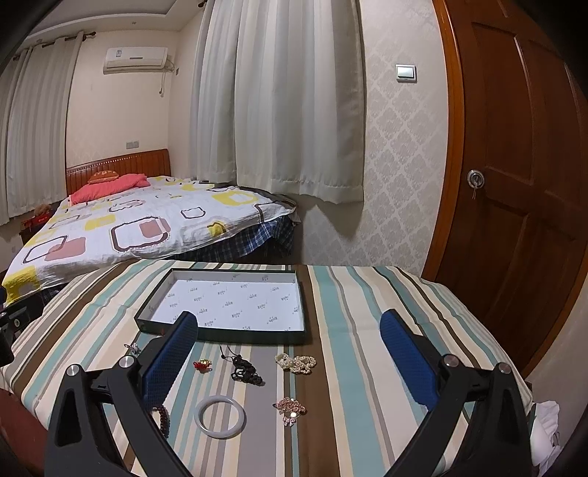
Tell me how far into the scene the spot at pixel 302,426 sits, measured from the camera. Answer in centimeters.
approx. 24 cm
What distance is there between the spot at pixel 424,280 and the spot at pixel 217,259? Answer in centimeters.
approx. 86 cm
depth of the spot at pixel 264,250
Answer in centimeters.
approx. 113 cm
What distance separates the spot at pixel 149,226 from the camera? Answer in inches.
approx. 33 in
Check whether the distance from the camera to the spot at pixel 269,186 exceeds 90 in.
no
